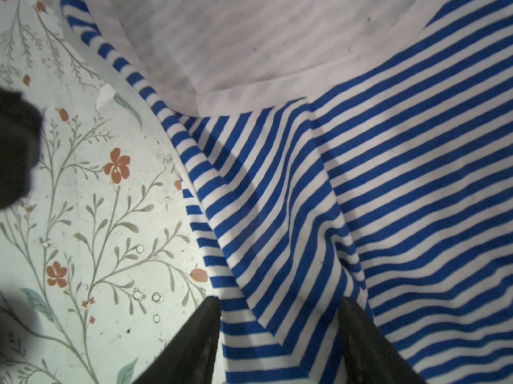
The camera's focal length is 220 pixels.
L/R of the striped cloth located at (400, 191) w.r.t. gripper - right
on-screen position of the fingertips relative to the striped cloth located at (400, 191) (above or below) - below
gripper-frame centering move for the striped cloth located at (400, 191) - 6.3 cm to the right, then 3.6 cm up
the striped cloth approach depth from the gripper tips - 3.9 cm
